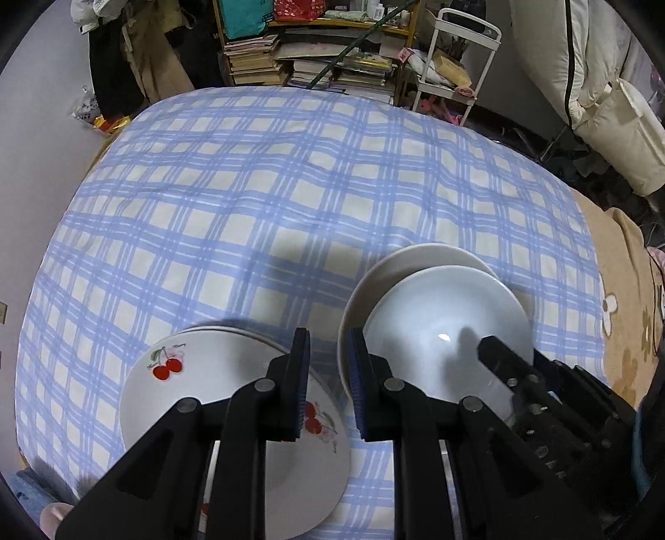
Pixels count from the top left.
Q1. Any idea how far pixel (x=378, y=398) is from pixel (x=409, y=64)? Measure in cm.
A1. approximately 89.1 cm

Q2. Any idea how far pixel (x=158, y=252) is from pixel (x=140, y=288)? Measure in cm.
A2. approximately 4.1 cm

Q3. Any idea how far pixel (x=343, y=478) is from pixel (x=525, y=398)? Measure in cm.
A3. approximately 13.5 cm

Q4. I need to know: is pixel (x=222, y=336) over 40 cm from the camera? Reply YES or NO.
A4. NO

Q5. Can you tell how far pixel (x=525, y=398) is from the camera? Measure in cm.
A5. approximately 8.3 cm

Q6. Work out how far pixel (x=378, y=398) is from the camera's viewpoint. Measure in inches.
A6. approximately 2.9 in

